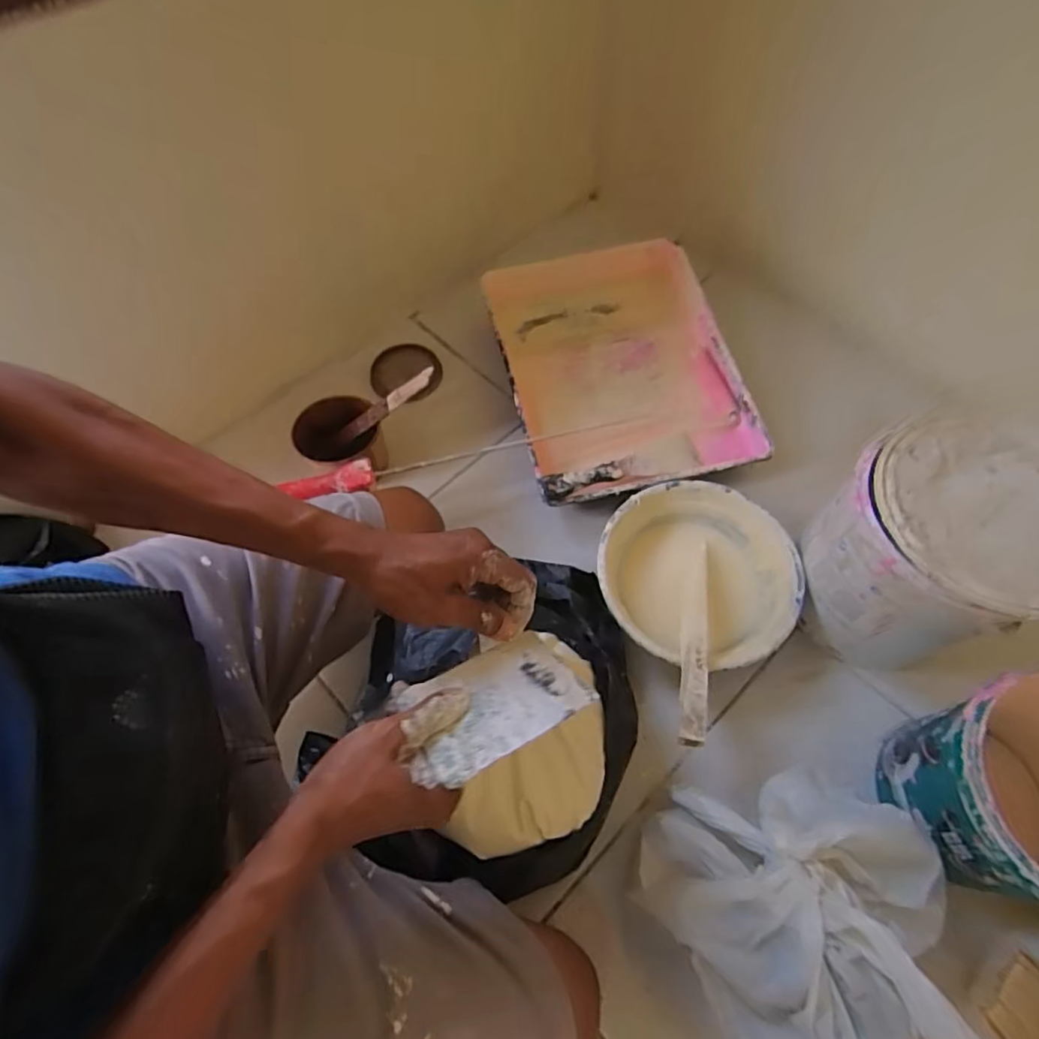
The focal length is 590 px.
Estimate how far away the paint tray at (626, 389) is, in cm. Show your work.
Edge pixels: (589, 251), (656, 484)
Real size ≈ 31.9 cm
Size in the image = √((656 - 589)² + (484 - 251)²) = 242 px
Distance = focal length · real size / size in the image = 590 · 31.9 / 242 = 77.8 cm
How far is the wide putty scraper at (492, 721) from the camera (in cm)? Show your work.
Edge pixels: (410, 776), (595, 691)
Real size ≈ 12.9 cm
Size in the image = √((595 - 410)² + (776 - 691)²) = 204 px
Distance = focal length · real size / size in the image = 590 · 12.9 / 204 = 37.3 cm
